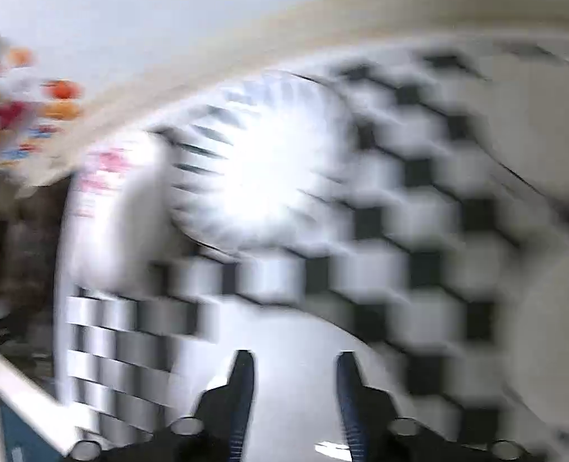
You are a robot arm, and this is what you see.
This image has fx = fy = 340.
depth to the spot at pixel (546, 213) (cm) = 19.2
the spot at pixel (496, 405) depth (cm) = 17.4
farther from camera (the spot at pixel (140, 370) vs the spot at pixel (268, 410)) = spot at pixel (140, 370)
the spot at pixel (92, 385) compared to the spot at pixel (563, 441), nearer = spot at pixel (563, 441)
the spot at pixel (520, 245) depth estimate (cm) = 19.7
